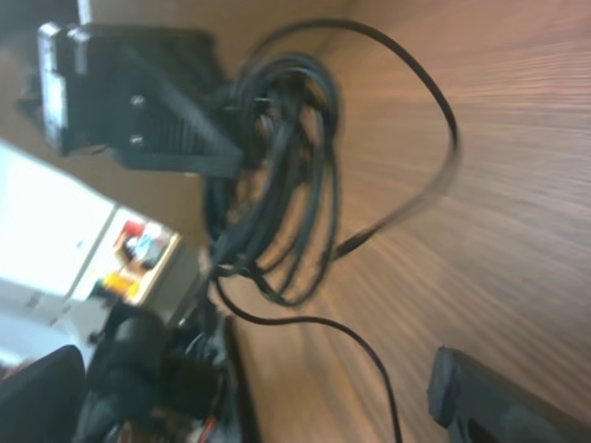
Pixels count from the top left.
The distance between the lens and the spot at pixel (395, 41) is 21.5 inches.
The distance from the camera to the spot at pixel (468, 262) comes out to 10.7 inches.
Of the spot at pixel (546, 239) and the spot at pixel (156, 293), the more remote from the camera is the spot at pixel (156, 293).
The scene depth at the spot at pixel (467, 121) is 13.5 inches.
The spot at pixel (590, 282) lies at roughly 8.1 inches from the camera.
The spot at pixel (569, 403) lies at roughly 7.4 inches from the camera.
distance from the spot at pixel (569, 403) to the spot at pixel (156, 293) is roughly 86.6 inches
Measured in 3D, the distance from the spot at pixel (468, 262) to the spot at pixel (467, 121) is 5.3 inches.
